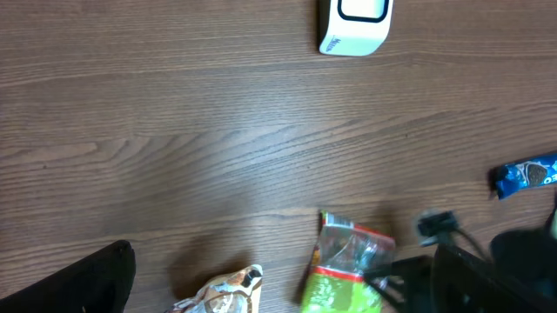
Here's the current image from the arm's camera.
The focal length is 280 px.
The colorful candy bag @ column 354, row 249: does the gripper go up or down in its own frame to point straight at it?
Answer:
down
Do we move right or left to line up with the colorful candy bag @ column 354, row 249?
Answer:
right
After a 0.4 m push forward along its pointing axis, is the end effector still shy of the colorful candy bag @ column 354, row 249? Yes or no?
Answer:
no
